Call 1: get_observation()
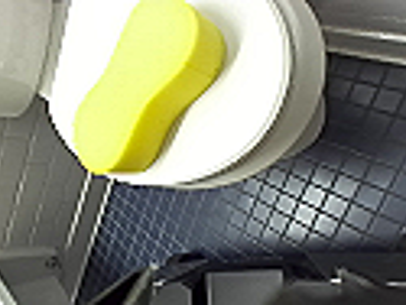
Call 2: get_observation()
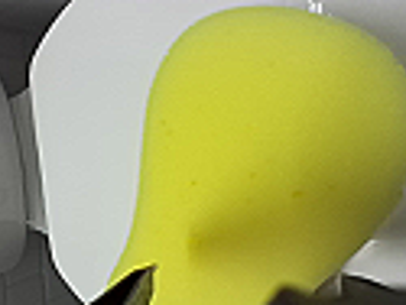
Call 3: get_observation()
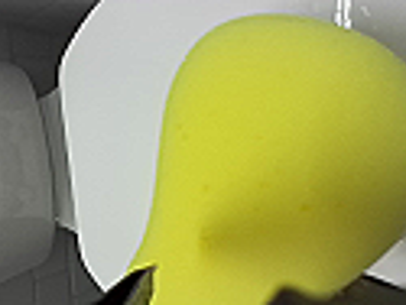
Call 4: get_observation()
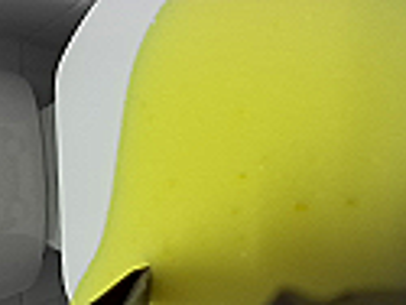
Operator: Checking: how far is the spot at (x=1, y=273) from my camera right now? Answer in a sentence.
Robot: I'd say 0.404 meters.
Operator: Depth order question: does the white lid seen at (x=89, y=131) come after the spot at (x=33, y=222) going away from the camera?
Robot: No
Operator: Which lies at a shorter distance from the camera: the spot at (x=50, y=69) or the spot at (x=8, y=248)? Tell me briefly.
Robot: the spot at (x=8, y=248)
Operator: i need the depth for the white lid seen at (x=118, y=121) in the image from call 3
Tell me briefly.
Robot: About 0.279 meters.
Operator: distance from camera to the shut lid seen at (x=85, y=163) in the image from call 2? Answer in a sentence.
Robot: I'd estimate 0.292 meters.
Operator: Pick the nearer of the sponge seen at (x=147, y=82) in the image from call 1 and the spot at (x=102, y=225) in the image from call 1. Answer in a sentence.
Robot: The sponge seen at (x=147, y=82) in the image from call 1 is in front.
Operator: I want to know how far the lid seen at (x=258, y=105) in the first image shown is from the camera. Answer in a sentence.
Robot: The camera is 0.309 meters from the lid seen at (x=258, y=105) in the first image shown.
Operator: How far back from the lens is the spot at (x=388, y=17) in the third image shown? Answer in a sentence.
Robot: I'd say 0.134 meters.
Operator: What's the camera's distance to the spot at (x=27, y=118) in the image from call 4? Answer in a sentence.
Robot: The spot at (x=27, y=118) in the image from call 4 sits about 0.425 meters away.
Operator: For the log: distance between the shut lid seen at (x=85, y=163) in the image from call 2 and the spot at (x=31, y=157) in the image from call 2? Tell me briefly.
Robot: ~0.206 meters
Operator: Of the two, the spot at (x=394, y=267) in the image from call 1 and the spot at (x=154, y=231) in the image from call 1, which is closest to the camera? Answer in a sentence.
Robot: The spot at (x=394, y=267) in the image from call 1 sits closer.
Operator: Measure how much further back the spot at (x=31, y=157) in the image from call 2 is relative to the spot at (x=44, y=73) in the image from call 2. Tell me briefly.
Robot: Roughly 0.128 meters farther from the camera.
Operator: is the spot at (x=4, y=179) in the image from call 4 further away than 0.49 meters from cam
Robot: No
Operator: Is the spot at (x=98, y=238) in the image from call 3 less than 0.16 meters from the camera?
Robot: No
